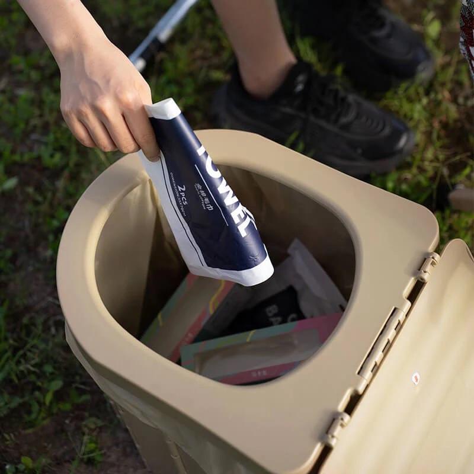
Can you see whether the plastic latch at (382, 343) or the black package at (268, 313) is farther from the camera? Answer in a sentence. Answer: The black package is more distant.
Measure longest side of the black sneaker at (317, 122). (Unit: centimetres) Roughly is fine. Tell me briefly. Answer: Around 28 centimeters long.
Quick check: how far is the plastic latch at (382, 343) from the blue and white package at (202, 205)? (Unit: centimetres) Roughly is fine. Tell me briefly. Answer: About 21 centimeters.
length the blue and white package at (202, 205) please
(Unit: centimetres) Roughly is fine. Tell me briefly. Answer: Best guess, 19 centimeters.
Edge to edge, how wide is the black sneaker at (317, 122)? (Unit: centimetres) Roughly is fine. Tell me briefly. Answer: Somewhere near 11 centimeters.
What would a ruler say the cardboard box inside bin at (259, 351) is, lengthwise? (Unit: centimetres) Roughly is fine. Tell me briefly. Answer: 17 centimeters.
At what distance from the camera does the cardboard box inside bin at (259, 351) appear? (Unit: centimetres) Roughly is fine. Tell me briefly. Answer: Approximately 98 centimeters.
